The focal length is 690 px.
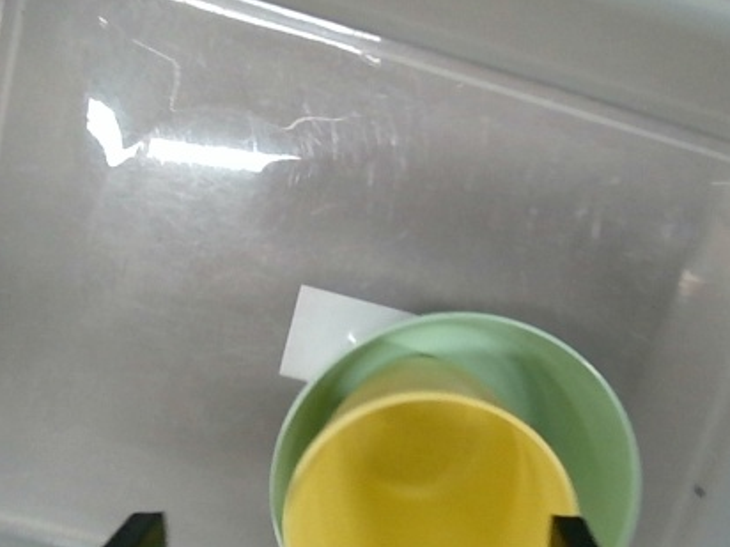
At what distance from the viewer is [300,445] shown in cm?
23.0

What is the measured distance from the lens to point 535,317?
261mm

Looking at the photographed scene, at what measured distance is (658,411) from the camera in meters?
0.27

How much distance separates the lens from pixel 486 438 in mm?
256

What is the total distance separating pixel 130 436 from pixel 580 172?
0.657ft

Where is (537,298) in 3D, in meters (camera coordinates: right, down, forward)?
(0.066, 0.010, 0.260)

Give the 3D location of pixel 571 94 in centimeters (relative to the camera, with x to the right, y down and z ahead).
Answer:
(7.5, -6.5, 24.9)

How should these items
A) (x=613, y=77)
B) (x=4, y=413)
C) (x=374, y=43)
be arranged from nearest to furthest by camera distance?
(x=613, y=77)
(x=374, y=43)
(x=4, y=413)

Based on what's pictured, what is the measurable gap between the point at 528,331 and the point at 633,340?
64mm

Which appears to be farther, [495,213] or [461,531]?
[495,213]

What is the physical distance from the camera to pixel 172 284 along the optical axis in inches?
10.32

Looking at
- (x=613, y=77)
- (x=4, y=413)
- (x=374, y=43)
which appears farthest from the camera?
(x=4, y=413)

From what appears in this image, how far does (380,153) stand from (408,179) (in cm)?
1.4

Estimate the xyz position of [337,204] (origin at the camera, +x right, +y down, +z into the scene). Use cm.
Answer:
(-1.0, -2.5, 25.7)

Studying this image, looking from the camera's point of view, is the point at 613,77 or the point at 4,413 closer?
the point at 613,77

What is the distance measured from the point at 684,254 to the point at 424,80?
0.389ft

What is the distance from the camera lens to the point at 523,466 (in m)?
0.22

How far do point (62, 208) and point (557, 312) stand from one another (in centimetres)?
18.9

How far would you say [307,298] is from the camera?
262 millimetres

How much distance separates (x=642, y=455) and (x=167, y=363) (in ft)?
0.63

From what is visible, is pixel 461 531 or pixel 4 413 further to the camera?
pixel 4 413

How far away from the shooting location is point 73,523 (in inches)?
10.82

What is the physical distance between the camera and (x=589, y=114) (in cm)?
25.1
